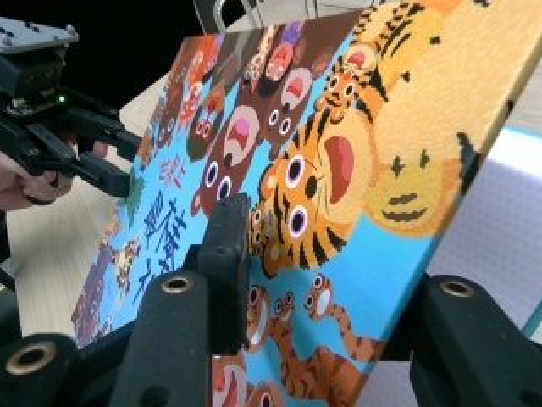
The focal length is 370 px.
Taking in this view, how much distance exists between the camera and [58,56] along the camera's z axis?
0.929ft

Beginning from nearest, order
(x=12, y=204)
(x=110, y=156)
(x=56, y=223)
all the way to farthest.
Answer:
(x=12, y=204) → (x=56, y=223) → (x=110, y=156)

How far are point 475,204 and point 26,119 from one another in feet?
1.093

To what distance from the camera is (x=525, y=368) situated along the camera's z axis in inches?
1.99

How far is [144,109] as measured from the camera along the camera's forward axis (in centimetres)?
53.4

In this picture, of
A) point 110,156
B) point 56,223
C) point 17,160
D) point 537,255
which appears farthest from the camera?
point 110,156

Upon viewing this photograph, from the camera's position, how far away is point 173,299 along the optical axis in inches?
2.54

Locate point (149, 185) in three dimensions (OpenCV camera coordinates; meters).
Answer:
(-0.079, -0.012, 0.239)

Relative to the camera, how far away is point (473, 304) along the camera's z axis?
65 mm

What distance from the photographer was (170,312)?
6.1 cm

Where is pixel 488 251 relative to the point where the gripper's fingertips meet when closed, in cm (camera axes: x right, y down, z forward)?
(12.8, 2.3, 11.7)

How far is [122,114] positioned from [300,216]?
53.1cm

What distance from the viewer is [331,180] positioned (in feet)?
0.287

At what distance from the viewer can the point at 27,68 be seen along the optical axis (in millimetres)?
260

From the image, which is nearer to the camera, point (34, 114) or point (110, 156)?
point (34, 114)

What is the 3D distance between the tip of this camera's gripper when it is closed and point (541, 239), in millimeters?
191

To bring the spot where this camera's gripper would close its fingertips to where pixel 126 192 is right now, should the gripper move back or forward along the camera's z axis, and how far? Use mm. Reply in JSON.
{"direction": "forward", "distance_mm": 162}

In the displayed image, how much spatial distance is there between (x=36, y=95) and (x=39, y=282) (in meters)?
0.196

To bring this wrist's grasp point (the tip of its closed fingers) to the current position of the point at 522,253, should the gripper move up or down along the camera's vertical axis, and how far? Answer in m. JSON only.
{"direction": "down", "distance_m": 0.023}

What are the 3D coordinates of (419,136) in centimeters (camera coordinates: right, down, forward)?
(2.8, -1.3, 7.0)

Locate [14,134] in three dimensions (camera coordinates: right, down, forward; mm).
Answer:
(-184, -49, 258)

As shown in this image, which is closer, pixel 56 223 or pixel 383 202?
pixel 383 202

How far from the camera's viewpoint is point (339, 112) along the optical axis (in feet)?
0.297

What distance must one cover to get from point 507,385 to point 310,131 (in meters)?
0.069

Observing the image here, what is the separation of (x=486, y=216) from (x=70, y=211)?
430mm

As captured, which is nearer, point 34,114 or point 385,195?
point 385,195

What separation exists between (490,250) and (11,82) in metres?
0.346
